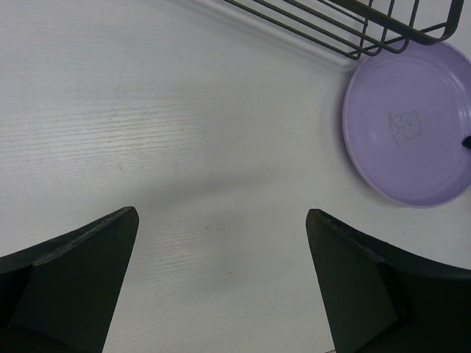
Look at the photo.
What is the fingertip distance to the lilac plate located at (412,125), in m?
0.323 metres

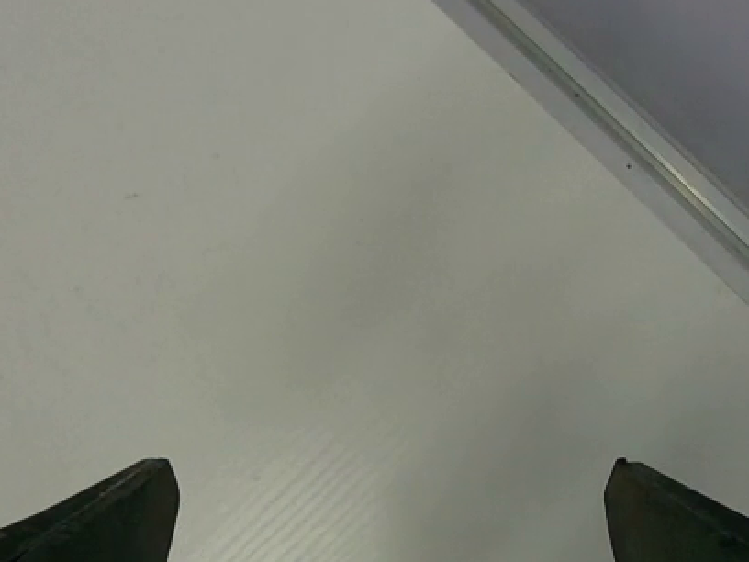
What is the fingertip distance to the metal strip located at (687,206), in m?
0.268 metres

